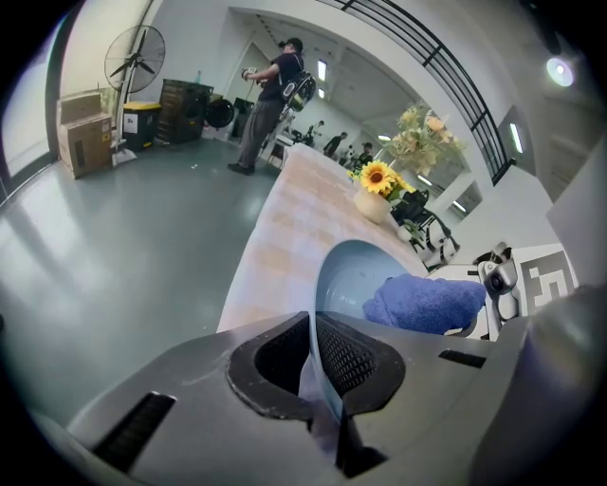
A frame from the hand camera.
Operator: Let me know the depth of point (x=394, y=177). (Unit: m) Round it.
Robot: I'd estimate 0.33 m.
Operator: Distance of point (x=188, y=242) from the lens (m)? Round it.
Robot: About 0.80 m.
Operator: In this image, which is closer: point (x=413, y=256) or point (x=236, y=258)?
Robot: Point (x=413, y=256) is nearer.
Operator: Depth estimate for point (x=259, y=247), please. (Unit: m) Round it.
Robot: About 0.15 m.
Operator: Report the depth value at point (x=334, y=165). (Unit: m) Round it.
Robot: Estimated at 0.78 m.
